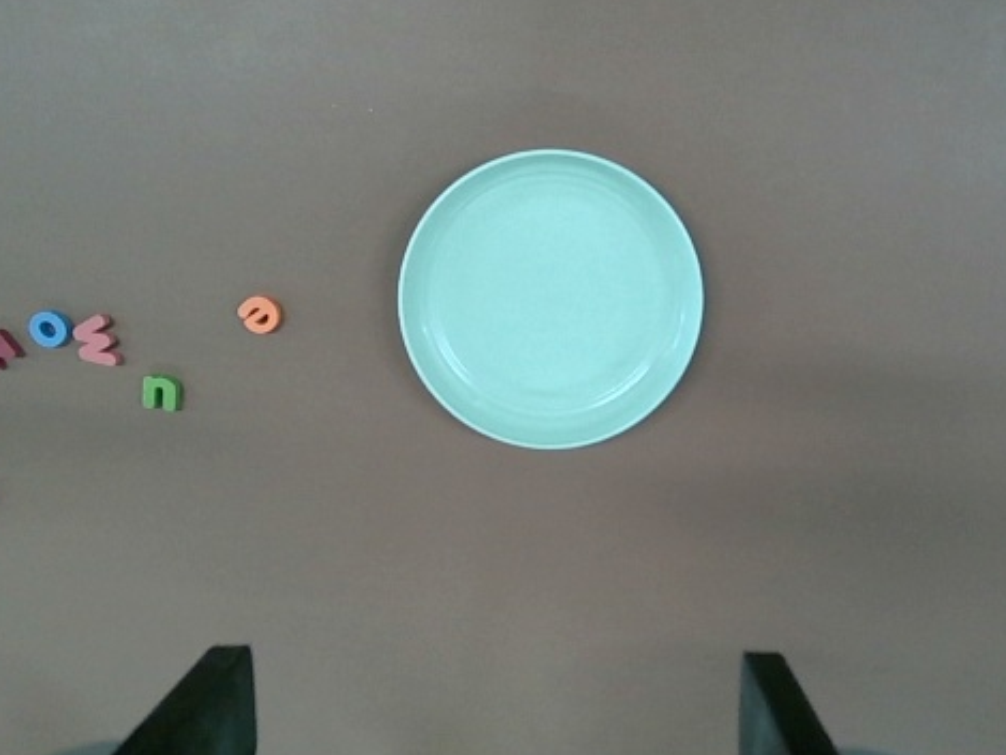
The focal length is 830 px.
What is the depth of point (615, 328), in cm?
56.5
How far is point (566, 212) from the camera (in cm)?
54.3
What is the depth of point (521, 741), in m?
0.657
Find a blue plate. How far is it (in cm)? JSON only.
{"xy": [551, 274], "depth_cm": 55.6}
